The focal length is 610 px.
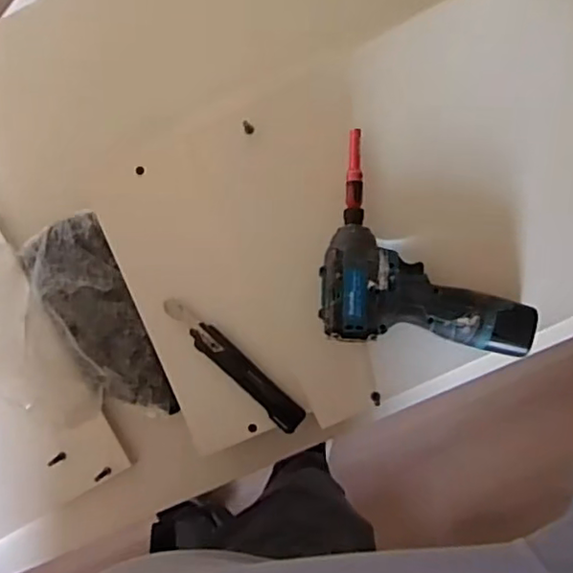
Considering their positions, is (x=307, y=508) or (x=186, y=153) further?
(x=307, y=508)

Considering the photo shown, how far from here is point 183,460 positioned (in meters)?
0.778

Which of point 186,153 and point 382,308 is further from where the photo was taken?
point 186,153

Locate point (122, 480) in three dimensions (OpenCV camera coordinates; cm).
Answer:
(-20.5, 24.2, 75.8)

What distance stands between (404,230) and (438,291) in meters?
0.091

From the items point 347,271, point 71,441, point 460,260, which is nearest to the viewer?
point 347,271

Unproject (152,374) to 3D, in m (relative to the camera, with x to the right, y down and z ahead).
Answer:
(-0.147, 0.097, 0.671)

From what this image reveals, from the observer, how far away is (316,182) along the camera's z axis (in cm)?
61.5

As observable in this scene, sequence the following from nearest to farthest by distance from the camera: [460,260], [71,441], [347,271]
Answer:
[347,271]
[460,260]
[71,441]

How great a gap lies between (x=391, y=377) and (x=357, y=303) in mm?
108

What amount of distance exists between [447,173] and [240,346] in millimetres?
278

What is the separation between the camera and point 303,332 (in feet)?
2.079

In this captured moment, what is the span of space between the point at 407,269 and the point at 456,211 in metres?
0.096

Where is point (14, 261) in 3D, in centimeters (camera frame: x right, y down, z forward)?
(-31.4, -2.9, 70.3)

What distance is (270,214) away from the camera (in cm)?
63.0

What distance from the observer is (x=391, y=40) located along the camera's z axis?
59.0 centimetres

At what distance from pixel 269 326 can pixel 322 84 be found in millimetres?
252

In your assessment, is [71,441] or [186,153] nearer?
[186,153]

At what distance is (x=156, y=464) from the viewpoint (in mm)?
770

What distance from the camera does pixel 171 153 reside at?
654 millimetres

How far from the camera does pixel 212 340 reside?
646mm

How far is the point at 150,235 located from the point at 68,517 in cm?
37.3

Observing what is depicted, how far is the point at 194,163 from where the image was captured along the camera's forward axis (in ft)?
2.120
